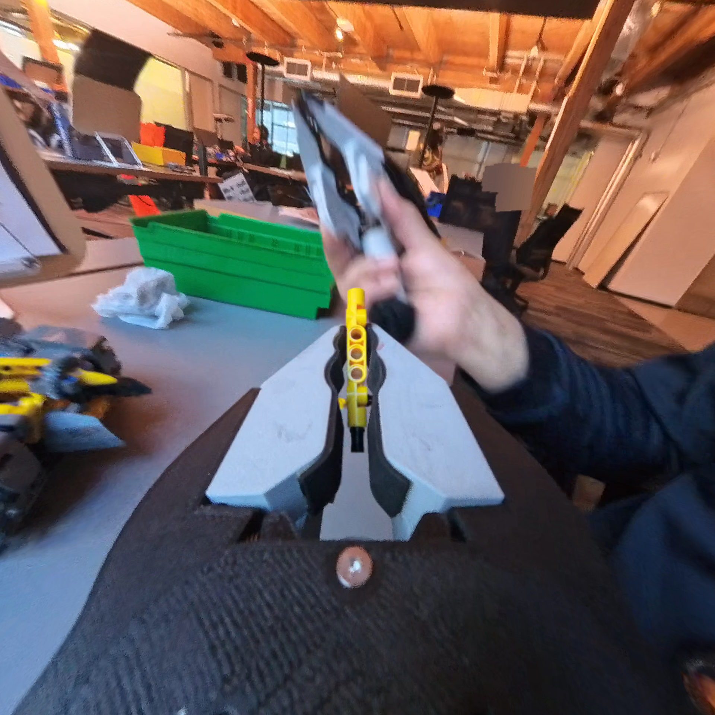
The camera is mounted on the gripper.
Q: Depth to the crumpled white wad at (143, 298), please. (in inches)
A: approx. 14.8 inches
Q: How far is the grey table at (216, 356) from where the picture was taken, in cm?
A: approx. 35.2 centimeters
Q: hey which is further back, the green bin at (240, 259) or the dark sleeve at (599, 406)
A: the green bin
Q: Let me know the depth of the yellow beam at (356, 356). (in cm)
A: approx. 12.2 centimeters
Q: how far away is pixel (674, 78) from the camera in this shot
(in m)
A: approx. 4.244 meters
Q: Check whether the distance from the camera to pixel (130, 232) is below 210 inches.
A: yes
